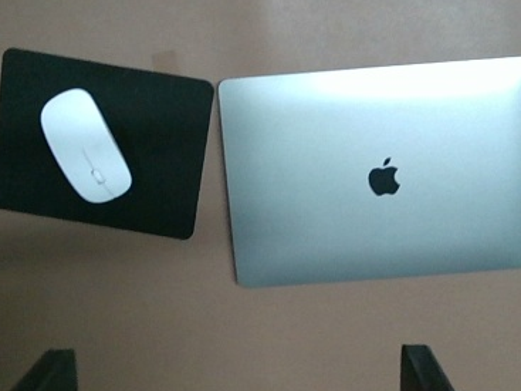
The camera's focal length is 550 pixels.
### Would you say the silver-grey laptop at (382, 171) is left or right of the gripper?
right

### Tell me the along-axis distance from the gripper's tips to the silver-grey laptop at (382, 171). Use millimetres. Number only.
375

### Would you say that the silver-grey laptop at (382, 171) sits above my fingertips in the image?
yes

